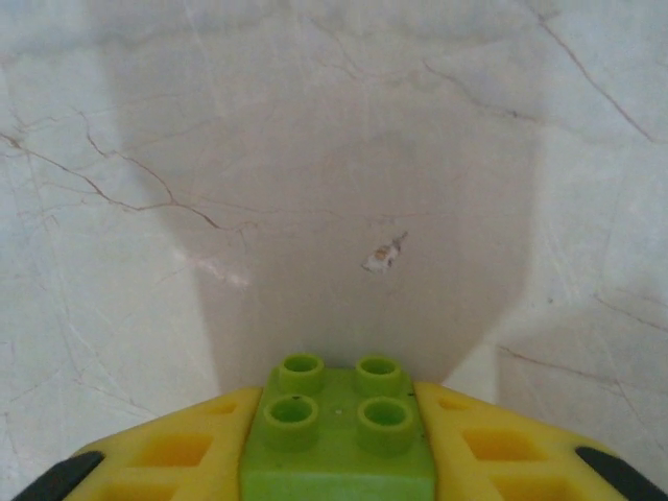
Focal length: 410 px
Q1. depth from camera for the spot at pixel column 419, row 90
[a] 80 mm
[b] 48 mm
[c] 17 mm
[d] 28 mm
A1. a

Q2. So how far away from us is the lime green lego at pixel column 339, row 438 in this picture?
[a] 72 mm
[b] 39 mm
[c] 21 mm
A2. a

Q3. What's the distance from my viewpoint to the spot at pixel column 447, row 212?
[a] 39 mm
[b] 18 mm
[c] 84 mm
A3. c

